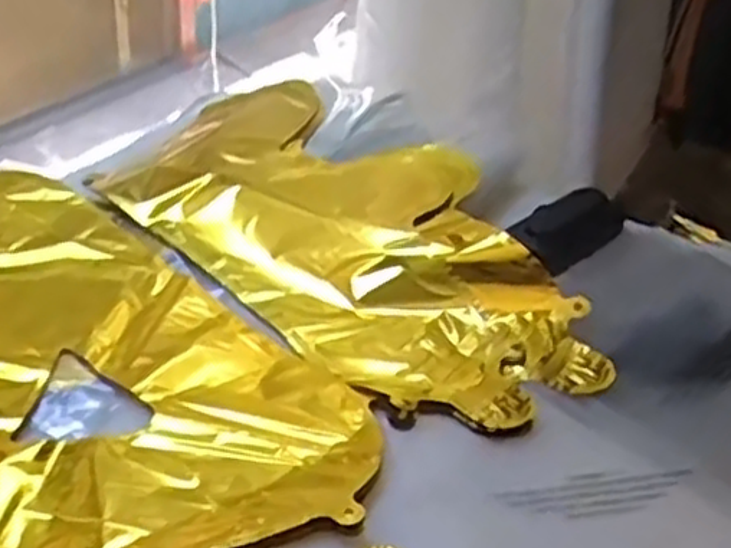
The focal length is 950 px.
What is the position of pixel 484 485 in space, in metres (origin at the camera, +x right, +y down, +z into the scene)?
(0.063, 0.112, 0.498)

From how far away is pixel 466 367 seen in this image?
1.880 ft

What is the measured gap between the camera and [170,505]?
47.1 centimetres

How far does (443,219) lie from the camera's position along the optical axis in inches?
26.13

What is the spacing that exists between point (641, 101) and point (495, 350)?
65.5cm

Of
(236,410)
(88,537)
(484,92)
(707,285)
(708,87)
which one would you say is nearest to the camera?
(88,537)

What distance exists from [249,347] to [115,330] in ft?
0.271

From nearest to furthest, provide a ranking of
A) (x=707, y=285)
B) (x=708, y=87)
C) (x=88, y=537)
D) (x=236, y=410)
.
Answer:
(x=88, y=537) → (x=236, y=410) → (x=707, y=285) → (x=708, y=87)

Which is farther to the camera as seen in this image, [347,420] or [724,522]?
[347,420]

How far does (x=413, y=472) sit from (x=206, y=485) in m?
0.109

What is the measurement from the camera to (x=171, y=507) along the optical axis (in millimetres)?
471

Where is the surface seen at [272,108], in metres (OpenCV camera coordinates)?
(-0.077, -0.136, 0.799)

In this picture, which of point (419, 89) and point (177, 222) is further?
point (419, 89)

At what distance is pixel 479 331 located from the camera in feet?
1.957

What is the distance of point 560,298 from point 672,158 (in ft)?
1.469

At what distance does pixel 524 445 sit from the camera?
52.2 cm

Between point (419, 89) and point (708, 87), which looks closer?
point (419, 89)

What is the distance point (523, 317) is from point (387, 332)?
89mm

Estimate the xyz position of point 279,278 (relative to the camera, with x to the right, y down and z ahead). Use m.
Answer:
(-0.057, 0.003, 0.636)

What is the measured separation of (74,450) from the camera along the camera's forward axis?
1.623 feet

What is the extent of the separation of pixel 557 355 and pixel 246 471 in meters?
0.208

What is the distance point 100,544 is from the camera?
0.447 metres

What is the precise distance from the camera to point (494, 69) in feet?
3.293
